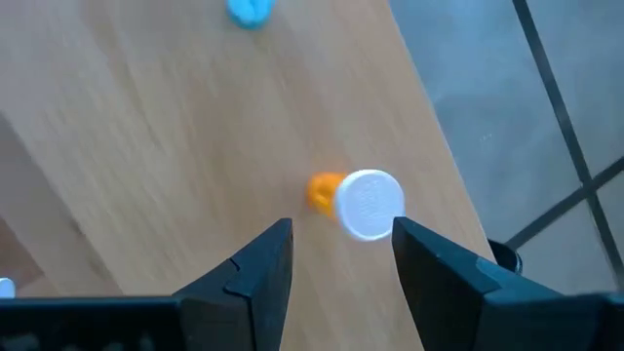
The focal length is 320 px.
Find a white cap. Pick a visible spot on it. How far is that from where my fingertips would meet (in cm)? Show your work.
Where the fingertips would meet: at (348, 230), depth ≈ 10.9 cm
White cap: at (369, 200), depth ≈ 11.5 cm
Forward = object depth - fingertip depth = 11.5 - 10.9 = 0.6 cm
Right of the fingertips ≈ 0.8 cm
Down from the fingertips ≈ -1.0 cm
Distance = sqrt(forward^2 + right^2 + down^2) = sqrt(0.6^2 + 0.8^2 + (-1.0)^2) = 1.4 cm
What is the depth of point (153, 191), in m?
0.15
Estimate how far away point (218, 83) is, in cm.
15.9
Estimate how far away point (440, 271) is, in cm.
7.3
